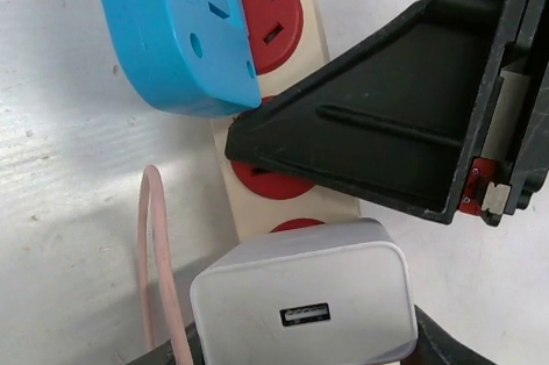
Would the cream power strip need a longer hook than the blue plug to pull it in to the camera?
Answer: yes
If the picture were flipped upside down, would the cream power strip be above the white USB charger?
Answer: no
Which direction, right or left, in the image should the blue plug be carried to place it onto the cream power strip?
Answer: right
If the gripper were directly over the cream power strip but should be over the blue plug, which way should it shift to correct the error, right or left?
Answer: left
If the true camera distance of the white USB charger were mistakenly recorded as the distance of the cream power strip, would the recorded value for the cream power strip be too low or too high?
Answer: too low
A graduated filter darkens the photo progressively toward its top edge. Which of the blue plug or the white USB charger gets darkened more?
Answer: the blue plug
